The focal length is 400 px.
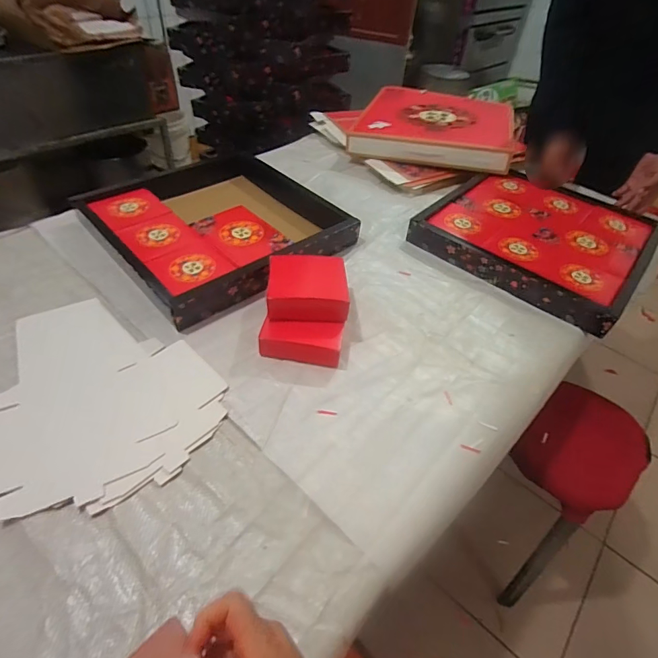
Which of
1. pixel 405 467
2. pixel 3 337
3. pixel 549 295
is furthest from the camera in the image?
pixel 549 295

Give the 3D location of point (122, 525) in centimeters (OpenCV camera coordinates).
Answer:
(-24.0, 22.7, 46.6)

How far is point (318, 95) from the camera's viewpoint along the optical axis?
4.213ft

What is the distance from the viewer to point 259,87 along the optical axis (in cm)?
119.3

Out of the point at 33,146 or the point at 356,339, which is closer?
the point at 356,339

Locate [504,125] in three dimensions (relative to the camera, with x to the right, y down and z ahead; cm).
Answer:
(48.9, -56.8, 112.3)

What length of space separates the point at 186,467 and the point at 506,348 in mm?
544

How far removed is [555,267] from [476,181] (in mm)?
342

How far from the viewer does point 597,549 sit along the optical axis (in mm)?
1013

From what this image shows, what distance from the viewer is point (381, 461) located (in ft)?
1.747

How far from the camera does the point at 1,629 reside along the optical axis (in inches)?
15.66

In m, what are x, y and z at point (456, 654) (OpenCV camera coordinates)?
(0.284, 0.726, 0.896)

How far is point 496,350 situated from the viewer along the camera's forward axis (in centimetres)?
69.4

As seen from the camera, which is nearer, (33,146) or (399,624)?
(399,624)

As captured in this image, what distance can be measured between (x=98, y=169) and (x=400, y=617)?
1.990 meters

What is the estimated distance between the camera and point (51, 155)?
1.599 m

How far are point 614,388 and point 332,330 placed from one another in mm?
1345

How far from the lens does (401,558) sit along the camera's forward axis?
46.5 centimetres

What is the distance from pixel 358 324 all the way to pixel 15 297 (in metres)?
0.597

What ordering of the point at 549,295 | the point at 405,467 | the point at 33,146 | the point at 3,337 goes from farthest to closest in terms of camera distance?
1. the point at 33,146
2. the point at 549,295
3. the point at 3,337
4. the point at 405,467

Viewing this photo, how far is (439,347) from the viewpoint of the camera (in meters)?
0.688

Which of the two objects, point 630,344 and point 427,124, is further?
point 630,344

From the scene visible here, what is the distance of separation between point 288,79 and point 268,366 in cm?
98.1
